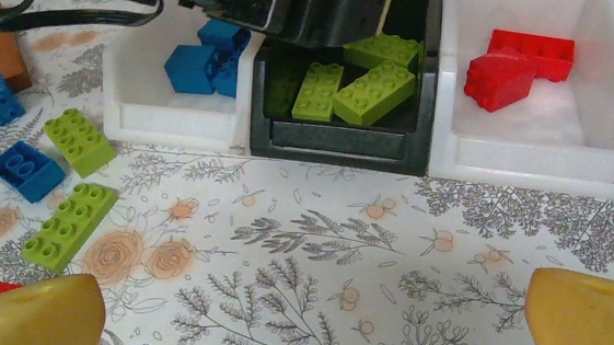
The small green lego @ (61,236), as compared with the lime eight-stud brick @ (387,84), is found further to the left in the image.
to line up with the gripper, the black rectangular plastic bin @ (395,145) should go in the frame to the left.
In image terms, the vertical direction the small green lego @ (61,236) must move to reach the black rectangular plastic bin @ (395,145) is up.
